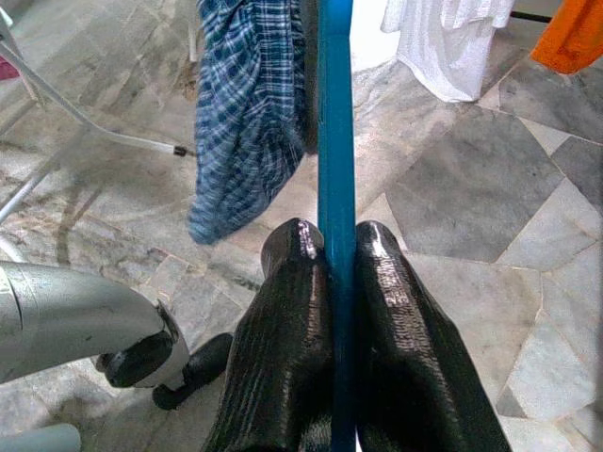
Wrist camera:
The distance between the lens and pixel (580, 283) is 31.7 inches.
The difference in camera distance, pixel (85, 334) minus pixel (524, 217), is -21.6 inches.
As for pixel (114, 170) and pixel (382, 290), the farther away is pixel (114, 170).
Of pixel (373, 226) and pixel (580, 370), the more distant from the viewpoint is pixel (580, 370).
